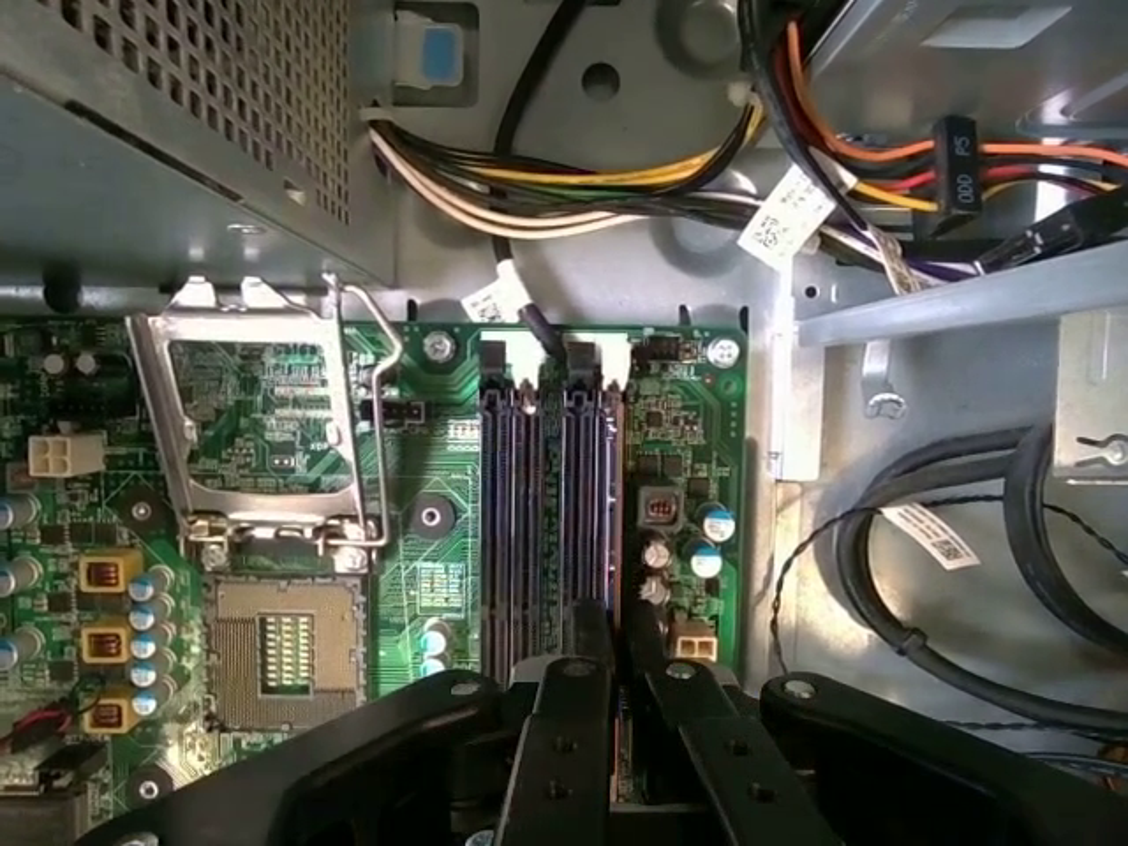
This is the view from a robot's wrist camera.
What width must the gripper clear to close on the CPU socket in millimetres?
40 millimeters.
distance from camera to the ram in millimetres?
159 millimeters.
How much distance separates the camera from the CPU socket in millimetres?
180 millimeters.
